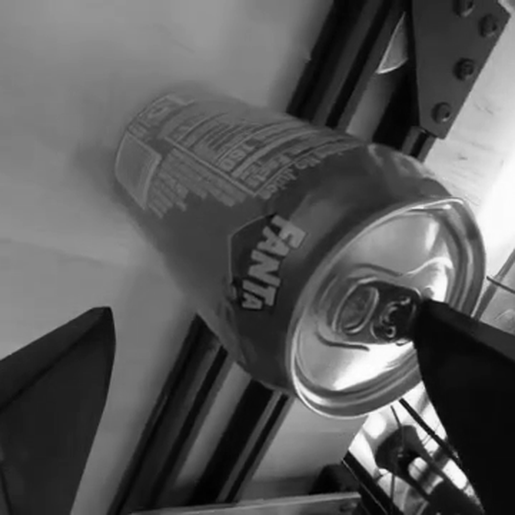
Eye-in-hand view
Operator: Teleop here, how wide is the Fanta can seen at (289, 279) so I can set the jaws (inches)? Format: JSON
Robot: {"estimate_in": 2.2}
